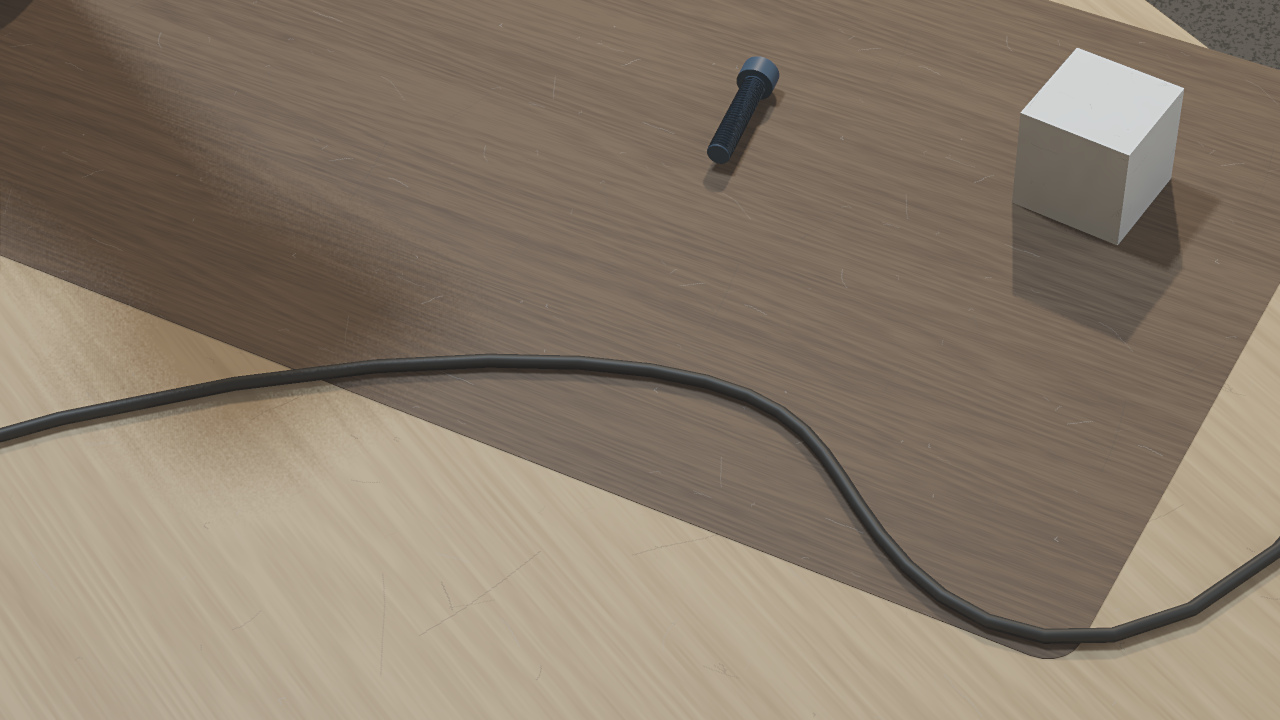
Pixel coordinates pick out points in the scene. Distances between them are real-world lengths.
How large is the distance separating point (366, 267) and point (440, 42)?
5.41 inches

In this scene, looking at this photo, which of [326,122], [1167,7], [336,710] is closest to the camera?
[336,710]

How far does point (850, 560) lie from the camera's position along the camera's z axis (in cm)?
100.3

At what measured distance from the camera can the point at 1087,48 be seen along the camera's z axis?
119.6 centimetres

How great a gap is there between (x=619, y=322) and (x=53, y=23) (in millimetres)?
302

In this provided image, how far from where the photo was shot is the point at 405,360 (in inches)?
42.07

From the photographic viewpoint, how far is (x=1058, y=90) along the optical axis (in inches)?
43.56

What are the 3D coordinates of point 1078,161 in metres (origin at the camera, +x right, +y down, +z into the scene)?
(0.166, -0.075, 1.096)

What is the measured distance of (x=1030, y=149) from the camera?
3.631 ft

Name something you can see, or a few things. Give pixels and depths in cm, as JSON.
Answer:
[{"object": "block", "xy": [1096, 145], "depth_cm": 108.6}]

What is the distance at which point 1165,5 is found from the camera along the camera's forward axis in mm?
2454

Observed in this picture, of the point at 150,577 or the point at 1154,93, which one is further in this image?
the point at 1154,93

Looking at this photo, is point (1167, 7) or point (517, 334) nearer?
point (517, 334)

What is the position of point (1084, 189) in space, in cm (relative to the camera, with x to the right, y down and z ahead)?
(16.9, -6.5, 110.3)

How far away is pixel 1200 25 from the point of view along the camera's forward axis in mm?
2434

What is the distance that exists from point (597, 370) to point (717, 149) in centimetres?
12.2

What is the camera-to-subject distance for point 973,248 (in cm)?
111.2

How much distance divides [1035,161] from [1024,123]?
17mm
